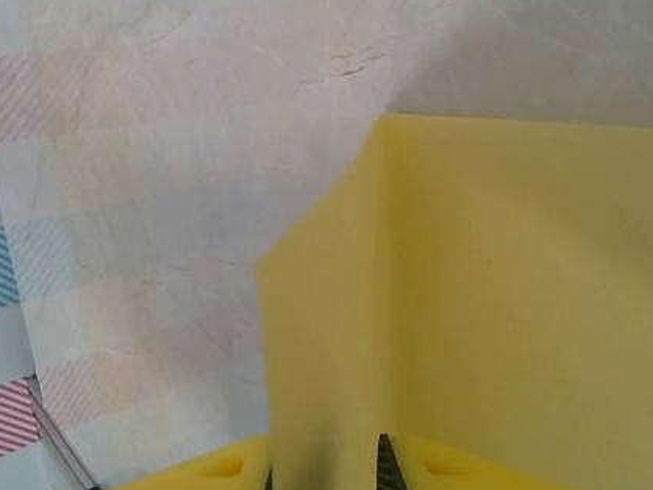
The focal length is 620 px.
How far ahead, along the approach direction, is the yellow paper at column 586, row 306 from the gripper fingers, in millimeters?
31 mm.

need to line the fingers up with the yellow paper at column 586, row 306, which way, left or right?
Right.

